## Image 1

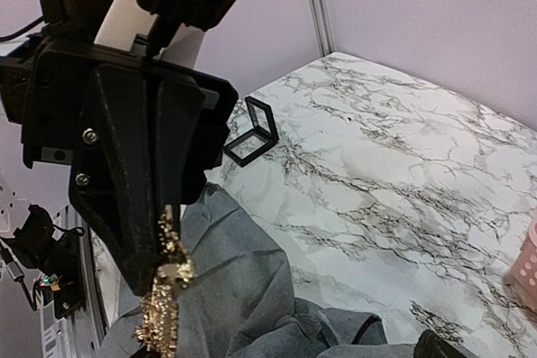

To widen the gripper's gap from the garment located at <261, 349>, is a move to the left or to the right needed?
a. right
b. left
a.
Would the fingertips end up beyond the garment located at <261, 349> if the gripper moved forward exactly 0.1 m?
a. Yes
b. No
a.
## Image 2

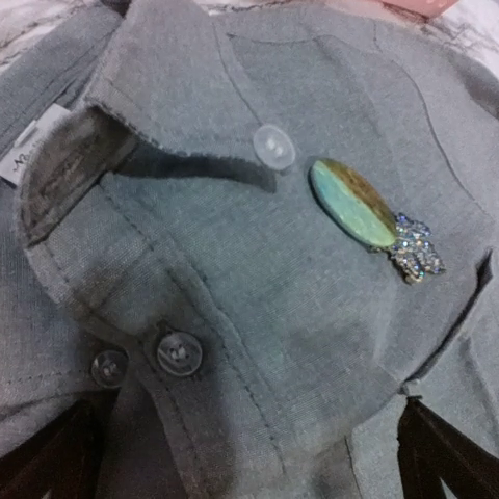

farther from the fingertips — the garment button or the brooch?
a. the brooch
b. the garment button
a.
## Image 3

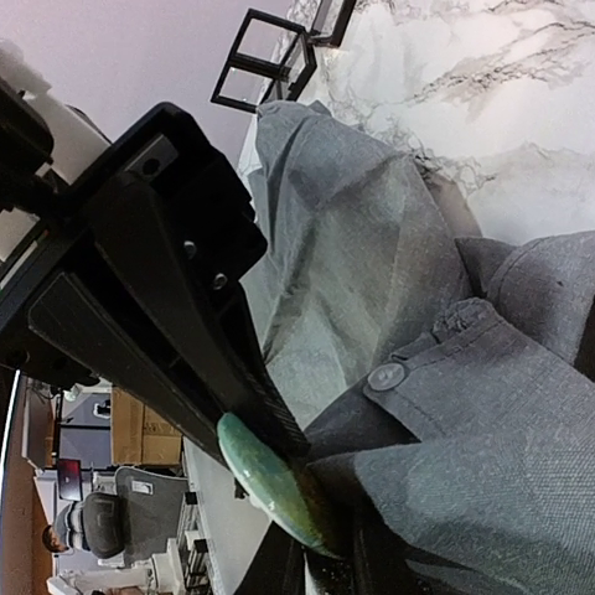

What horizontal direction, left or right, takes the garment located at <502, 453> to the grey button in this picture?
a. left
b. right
a.
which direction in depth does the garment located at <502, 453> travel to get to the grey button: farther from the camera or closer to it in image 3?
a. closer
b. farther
b.
